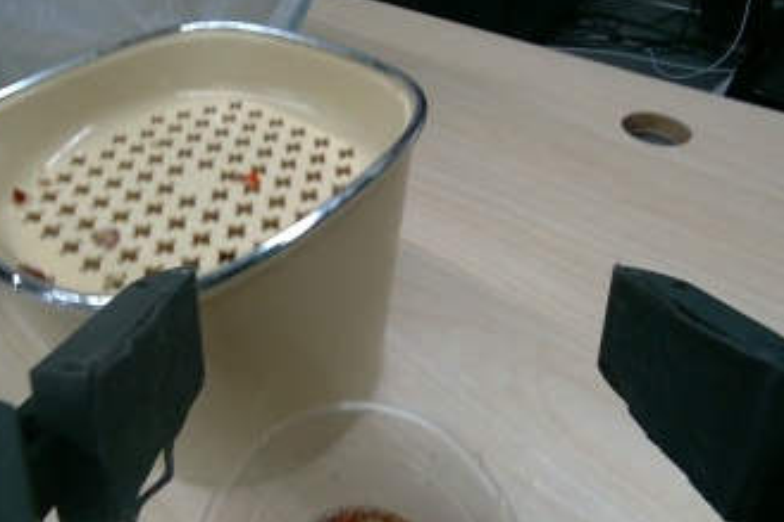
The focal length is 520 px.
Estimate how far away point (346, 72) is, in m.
0.201
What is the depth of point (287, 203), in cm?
17.8
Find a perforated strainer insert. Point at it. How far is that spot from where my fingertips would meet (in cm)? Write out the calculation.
Where the fingertips would meet: at (395, 287), depth ~ 11.2 cm
Perforated strainer insert: at (182, 184), depth ~ 18.6 cm
Forward = object depth - fingertip depth = 18.6 - 11.2 = 7.4 cm
Right of the fingertips ~ -7.1 cm
Down from the fingertips ~ -3.2 cm
Distance = sqrt(forward**2 + right**2 + down**2) = sqrt(7.4**2 + (-7.1)**2 + (-3.2)**2) = 10.7 cm
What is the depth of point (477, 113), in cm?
41.9
